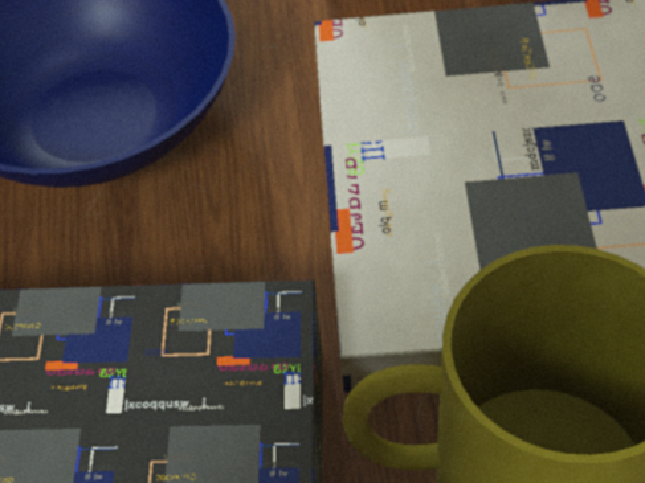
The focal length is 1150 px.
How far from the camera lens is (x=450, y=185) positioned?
54.2cm

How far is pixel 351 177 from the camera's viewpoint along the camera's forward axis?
1.800ft

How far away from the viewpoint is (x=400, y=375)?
1.352 feet

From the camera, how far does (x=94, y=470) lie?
1.419 ft

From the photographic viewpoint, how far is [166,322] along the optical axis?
0.47 meters

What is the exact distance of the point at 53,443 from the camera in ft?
1.45

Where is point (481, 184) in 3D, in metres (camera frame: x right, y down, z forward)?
(0.074, -0.027, 0.542)

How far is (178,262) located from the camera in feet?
1.84

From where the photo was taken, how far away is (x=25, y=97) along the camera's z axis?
2.071 ft

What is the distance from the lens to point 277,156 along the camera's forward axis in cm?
60.0
